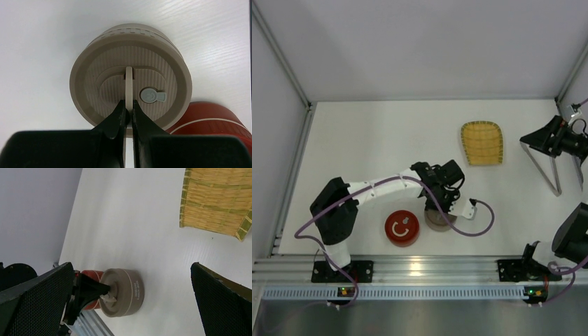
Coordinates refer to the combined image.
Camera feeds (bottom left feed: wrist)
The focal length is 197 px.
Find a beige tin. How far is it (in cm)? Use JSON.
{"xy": [123, 292], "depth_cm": 44.8}
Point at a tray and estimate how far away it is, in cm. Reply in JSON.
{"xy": [235, 177], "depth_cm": 33.4}
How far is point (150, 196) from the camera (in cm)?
51.1
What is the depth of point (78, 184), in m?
0.991
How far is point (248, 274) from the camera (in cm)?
30.2
